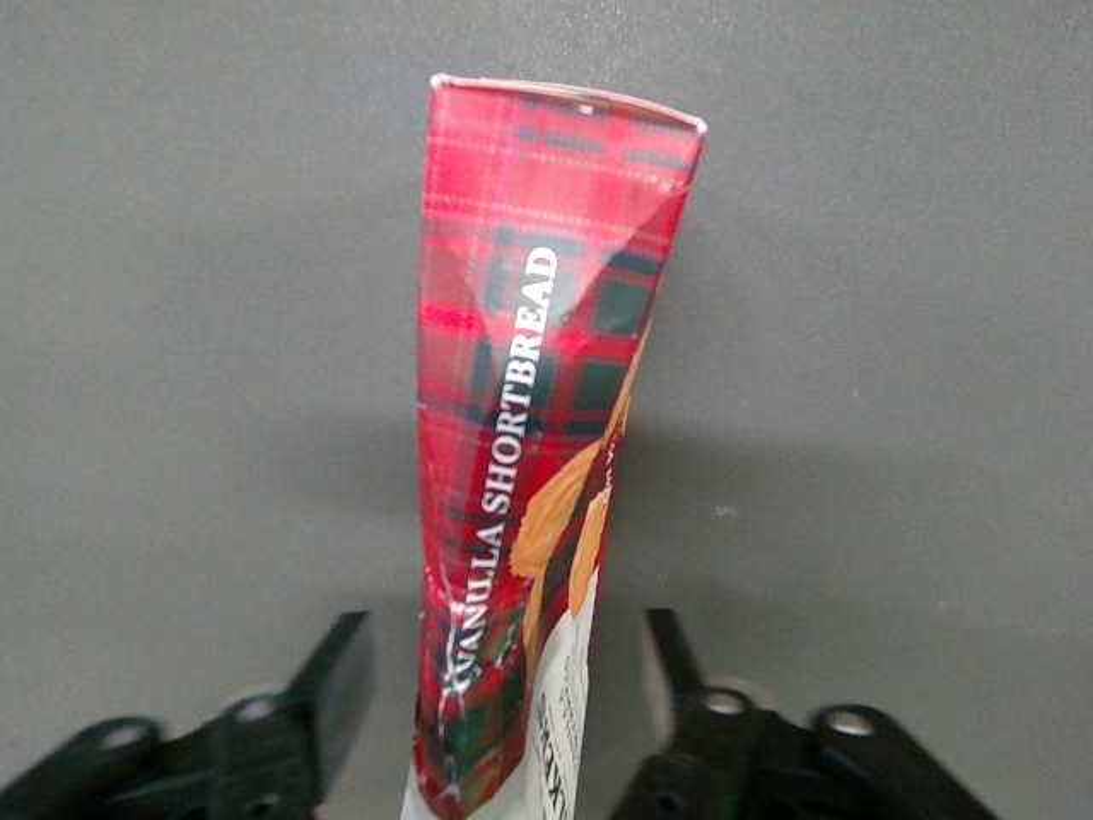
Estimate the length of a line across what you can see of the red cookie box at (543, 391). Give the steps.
True span ≈ 12.4 cm
Edge pixels: (511, 775), (570, 86)
Apparent span = √((570 − 511)² + (775 − 86)²) = 692 px
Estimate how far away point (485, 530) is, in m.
0.109
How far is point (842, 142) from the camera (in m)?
0.192
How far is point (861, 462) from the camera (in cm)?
21.6
